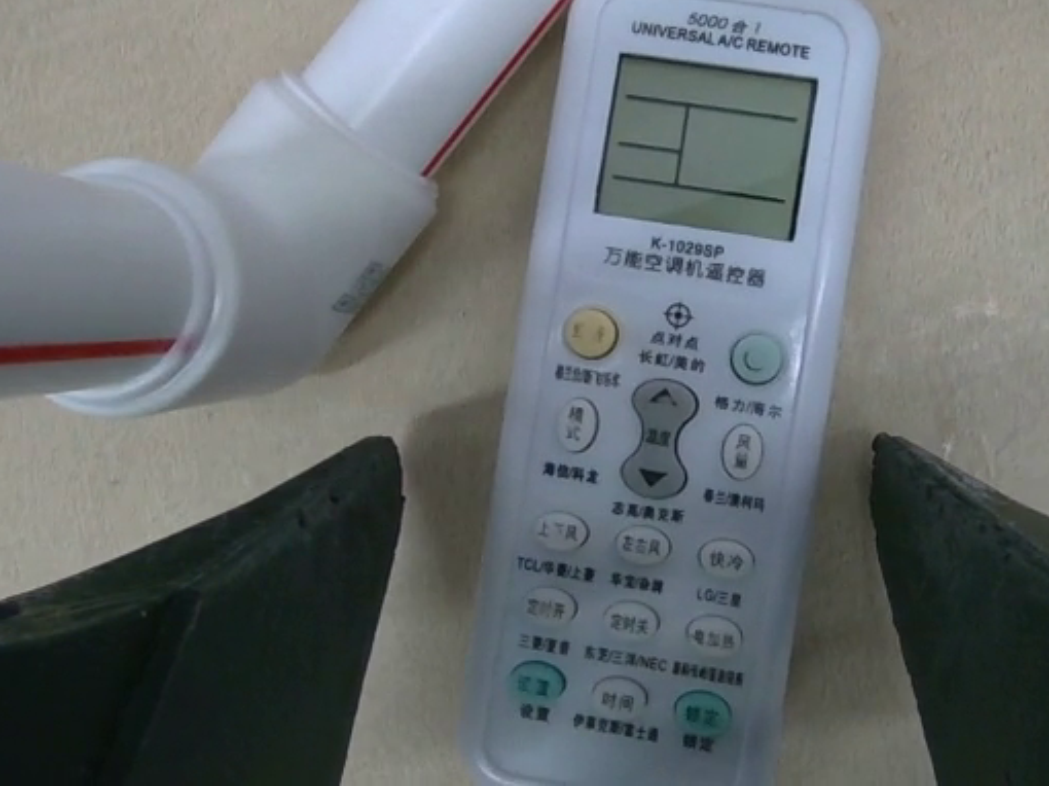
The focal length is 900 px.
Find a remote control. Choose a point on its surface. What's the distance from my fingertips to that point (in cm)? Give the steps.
Where the fingertips would meet: pixel (634, 463), depth: about 14.8 cm
Remote control: pixel (710, 122), depth: about 13.7 cm
Ahead = object depth - fingertip depth = 13.7 - 14.8 = -1.1 cm
Right of the fingertips: about 1.2 cm
Down from the fingertips: about -5.4 cm
Distance = sqrt(ahead^2 + right^2 + down^2) = sqrt((-1.1)^2 + 1.2^2 + (-5.4)^2) = 5.6 cm
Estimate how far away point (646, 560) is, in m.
0.133
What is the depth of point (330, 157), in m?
0.130
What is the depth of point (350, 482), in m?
0.122
